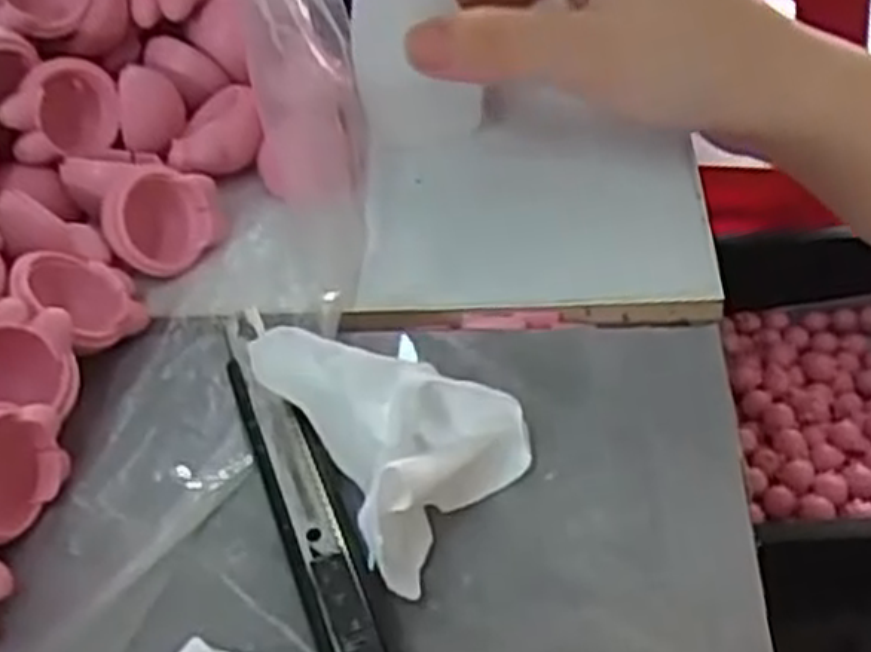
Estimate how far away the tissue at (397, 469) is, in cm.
25.4
